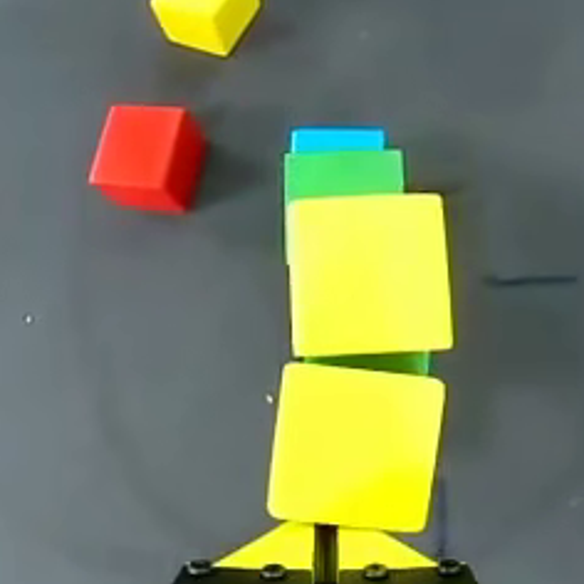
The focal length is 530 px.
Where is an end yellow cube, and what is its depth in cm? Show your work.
Location: (355, 449)
Endpoints: (273, 439), (438, 458)
Size in the image = sqrt((438 - 273)^2 + (458 - 439)^2) = 166 px
Actual size: about 3.0 cm
Distance from the camera = focal length * actual size / size in the image = 530 * 3.0 / 166 = 9.6 cm
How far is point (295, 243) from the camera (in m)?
0.098
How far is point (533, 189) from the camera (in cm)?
18.6
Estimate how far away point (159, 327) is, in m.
0.184
